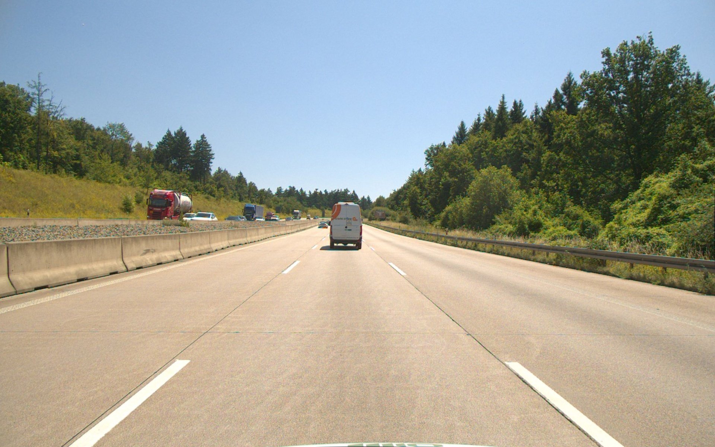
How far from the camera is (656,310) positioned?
11.1 metres

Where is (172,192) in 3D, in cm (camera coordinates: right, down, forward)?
(-2344, -320, 7378)

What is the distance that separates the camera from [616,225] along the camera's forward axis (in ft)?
99.5

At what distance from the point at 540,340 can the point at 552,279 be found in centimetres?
978

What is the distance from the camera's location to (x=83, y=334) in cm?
823

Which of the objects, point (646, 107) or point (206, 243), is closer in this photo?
point (206, 243)

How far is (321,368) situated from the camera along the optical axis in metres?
6.35

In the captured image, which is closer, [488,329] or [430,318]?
[488,329]

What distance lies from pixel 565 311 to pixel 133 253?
1383 centimetres

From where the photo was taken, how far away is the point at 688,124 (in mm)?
57424

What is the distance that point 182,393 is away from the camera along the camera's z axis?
5.44m

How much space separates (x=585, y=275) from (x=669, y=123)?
47.0 metres

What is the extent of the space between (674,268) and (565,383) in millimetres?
13414

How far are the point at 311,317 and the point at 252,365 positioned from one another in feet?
11.3

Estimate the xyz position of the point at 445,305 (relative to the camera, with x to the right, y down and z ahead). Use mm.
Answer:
(1589, 1565, 11566)

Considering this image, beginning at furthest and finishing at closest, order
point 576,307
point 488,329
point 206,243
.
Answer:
point 206,243 → point 576,307 → point 488,329

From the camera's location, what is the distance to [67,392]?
18.0 feet

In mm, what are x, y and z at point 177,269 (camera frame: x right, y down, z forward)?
(-5899, 1514, 19095)

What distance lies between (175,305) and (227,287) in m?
3.24

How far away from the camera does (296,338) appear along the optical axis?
8.05m

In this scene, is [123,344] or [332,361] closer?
[332,361]

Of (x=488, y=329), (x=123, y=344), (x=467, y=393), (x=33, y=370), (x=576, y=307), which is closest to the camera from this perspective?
(x=467, y=393)

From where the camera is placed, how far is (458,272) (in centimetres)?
1943
